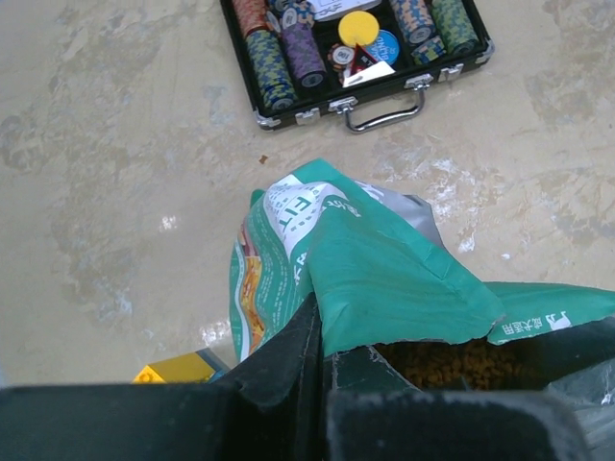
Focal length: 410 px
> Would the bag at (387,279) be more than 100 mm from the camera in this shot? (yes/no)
yes
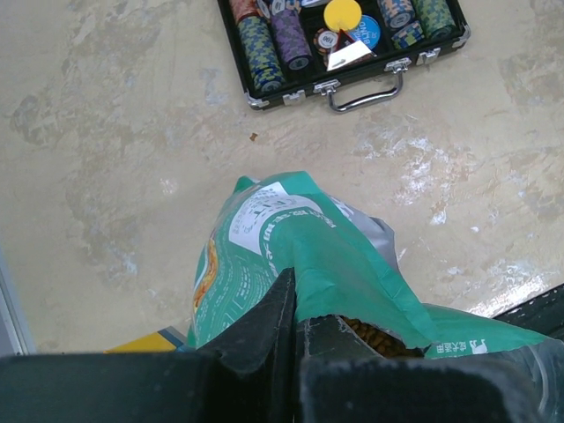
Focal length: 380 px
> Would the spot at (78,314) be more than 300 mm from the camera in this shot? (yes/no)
yes
